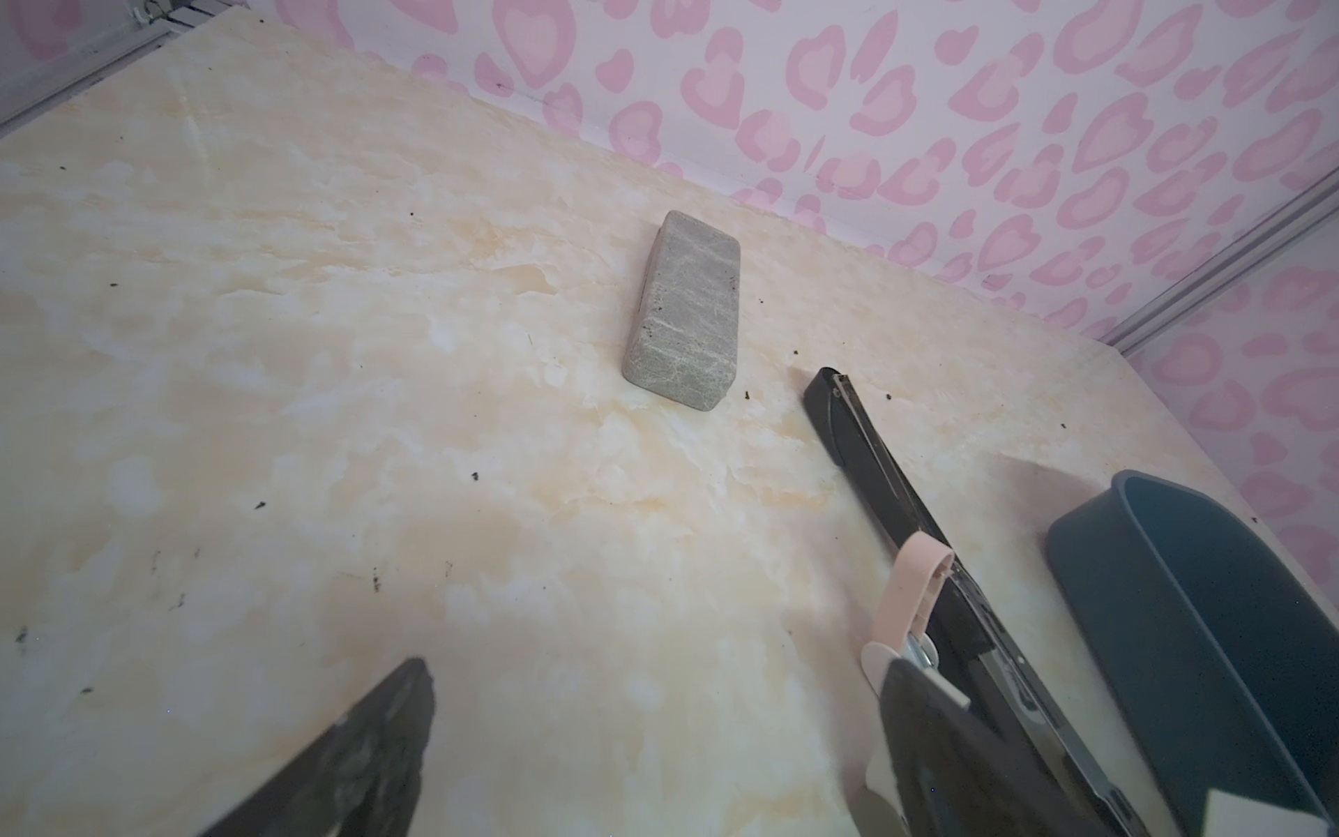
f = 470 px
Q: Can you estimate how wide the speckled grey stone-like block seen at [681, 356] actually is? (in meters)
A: 0.068
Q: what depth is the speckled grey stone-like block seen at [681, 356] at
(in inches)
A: 10.9
